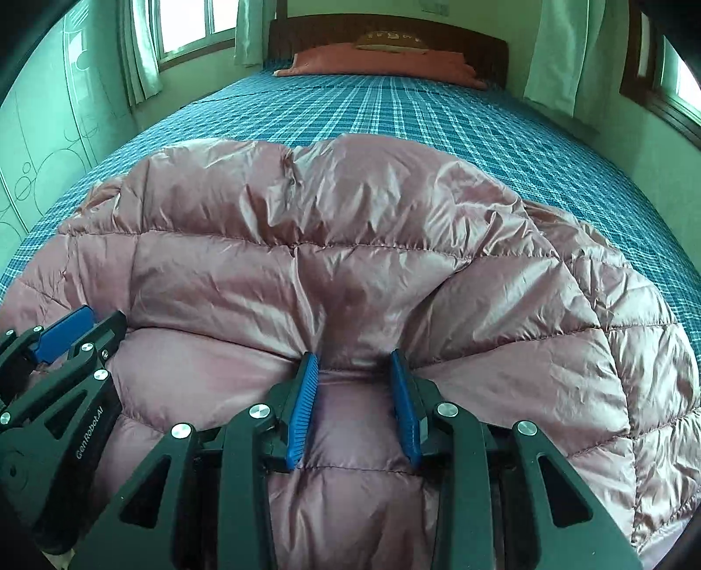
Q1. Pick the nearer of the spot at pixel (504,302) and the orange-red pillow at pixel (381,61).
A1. spot at pixel (504,302)

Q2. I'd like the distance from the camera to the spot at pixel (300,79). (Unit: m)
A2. 0.791

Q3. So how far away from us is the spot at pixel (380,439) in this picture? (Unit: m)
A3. 0.090

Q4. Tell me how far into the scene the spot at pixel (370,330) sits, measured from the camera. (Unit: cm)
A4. 11.9

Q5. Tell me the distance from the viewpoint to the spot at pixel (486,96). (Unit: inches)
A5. 30.1

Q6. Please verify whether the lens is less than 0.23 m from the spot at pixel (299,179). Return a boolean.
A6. true

